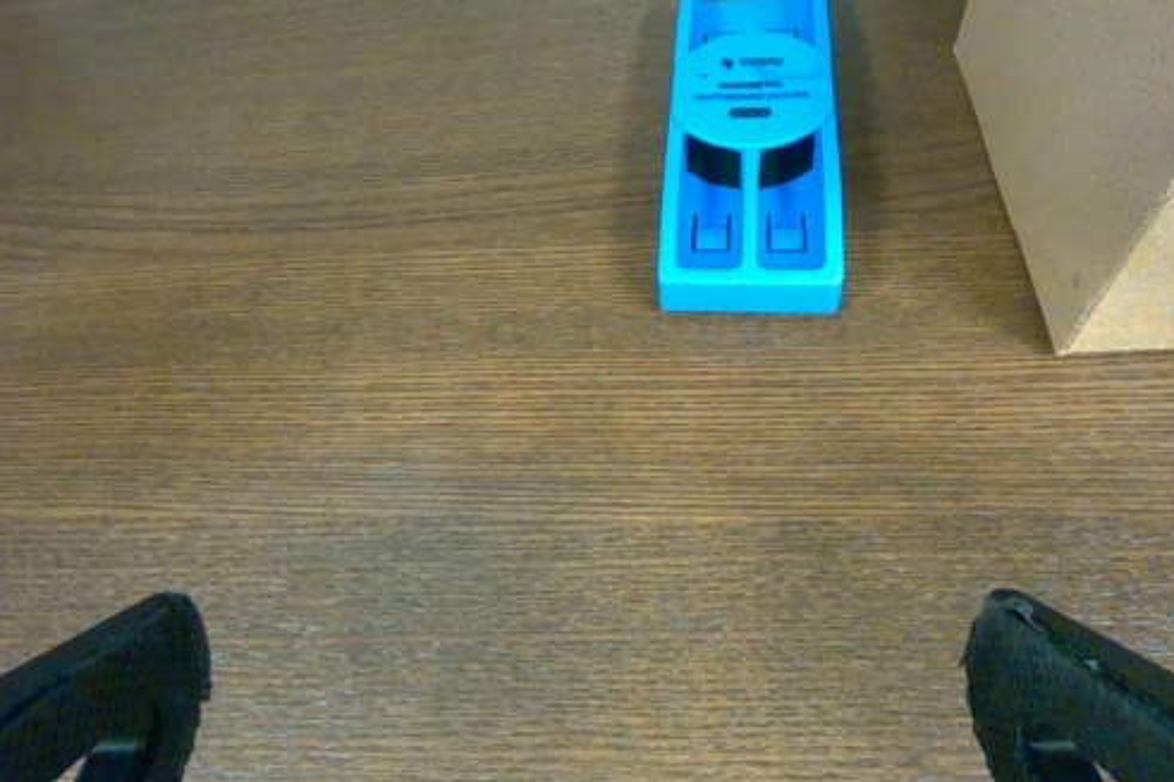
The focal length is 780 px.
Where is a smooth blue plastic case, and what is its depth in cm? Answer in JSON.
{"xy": [754, 230], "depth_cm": 22.5}
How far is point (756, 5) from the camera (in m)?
0.297
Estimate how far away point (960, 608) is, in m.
0.184
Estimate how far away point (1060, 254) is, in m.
0.205
